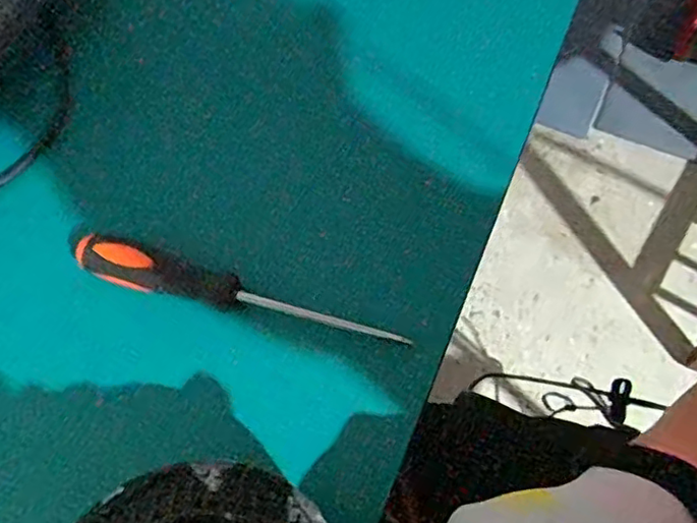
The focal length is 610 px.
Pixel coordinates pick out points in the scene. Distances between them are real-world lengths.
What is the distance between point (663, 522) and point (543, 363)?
864mm

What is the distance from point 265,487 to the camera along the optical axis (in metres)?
0.266

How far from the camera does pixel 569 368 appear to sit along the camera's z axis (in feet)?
3.544

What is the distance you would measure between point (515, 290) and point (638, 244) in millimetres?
294

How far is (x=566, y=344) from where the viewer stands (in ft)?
3.585

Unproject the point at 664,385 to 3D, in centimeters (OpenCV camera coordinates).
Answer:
(53.9, 21.1, 104.0)

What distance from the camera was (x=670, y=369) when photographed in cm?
104.9

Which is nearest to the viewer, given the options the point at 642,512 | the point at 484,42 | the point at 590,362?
the point at 642,512

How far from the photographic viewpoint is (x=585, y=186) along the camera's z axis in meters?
1.260

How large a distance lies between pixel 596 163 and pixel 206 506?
1.227m

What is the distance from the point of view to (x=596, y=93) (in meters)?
1.314

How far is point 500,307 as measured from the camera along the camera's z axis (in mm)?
1132

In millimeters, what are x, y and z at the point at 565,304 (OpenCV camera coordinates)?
(397, 79, 1118)

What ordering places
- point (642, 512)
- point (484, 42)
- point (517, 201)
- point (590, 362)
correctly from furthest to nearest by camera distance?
point (517, 201) → point (590, 362) → point (484, 42) → point (642, 512)

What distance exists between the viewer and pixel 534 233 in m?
1.171

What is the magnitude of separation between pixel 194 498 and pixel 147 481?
0.070ft

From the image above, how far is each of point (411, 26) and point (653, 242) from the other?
102.2 cm

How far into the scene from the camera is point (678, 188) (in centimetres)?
127.0

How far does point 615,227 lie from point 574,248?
12.7cm

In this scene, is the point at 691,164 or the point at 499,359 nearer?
the point at 499,359

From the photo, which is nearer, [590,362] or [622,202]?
[590,362]

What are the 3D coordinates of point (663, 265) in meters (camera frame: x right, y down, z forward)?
(0.612, 0.007, 1.184)

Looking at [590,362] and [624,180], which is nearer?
[590,362]
